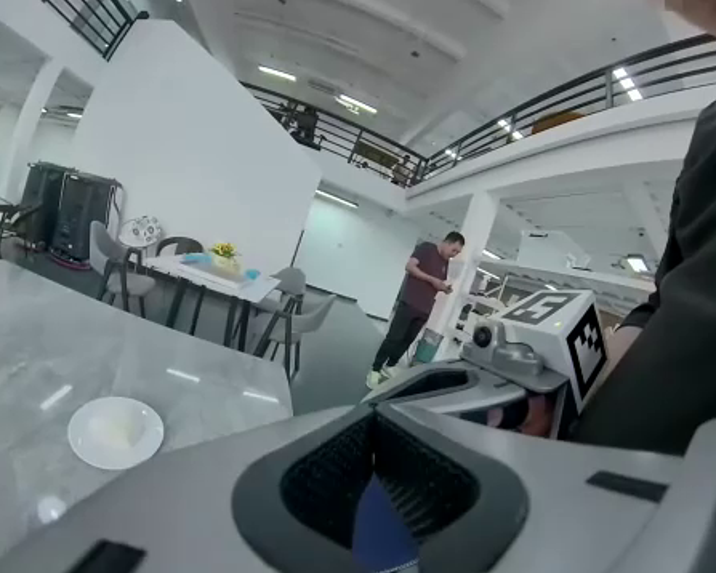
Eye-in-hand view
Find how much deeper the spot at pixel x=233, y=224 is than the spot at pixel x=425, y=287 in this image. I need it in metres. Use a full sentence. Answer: Subtracting the depth of the spot at pixel x=425, y=287 from that of the spot at pixel x=233, y=224 gives 0.51 m.
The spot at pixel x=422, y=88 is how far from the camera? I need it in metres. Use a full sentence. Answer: The distance between the lens and the spot at pixel x=422, y=88 is 4.74 m.
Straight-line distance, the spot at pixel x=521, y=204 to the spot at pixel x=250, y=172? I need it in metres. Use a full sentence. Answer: The spot at pixel x=521, y=204 and the spot at pixel x=250, y=172 are 3.76 m apart.
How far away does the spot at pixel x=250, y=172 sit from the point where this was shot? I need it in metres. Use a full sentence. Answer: The spot at pixel x=250, y=172 appears at a camera distance of 2.79 m.
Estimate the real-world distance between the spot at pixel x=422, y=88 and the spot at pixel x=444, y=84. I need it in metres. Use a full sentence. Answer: The segment joining the spot at pixel x=422, y=88 and the spot at pixel x=444, y=84 has a length of 0.82 m.
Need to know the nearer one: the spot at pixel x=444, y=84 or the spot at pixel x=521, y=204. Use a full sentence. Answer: Of the spot at pixel x=444, y=84 and the spot at pixel x=521, y=204, the lower depth value goes to the spot at pixel x=521, y=204.
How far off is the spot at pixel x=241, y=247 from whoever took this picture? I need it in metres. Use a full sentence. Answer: The camera is separated from the spot at pixel x=241, y=247 by 2.95 m.
